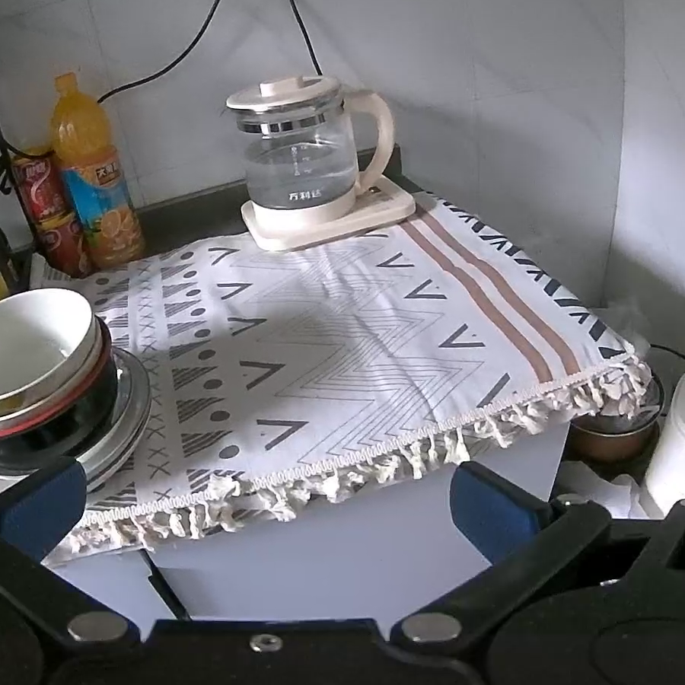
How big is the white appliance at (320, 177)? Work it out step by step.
Physical size ≈ 21.0 cm
Edge pixels: (295, 77), (335, 237)
Apparent size = √((335 − 295)² + (237 − 77)²) = 165 px
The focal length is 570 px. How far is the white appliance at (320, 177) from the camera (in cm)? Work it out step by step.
Distance = focal length × physical size / apparent size = 570 × 21.0 / 165 = 72.5 cm
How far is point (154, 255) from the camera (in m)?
0.769
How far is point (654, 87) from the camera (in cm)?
81.7
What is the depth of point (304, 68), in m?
0.765
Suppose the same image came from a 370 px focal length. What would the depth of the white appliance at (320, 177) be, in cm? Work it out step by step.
Distance = focal length × physical size / apparent size = 370 × 21.0 / 165 = 47.1 cm
